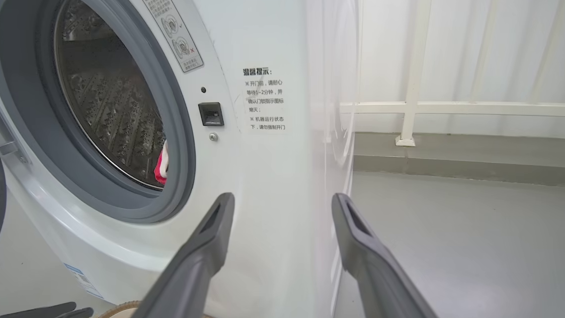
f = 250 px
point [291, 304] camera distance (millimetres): 283
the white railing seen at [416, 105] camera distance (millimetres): 924
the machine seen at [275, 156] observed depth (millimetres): 196
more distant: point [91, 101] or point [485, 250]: point [485, 250]
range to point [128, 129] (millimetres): 553
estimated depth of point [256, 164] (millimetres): 206
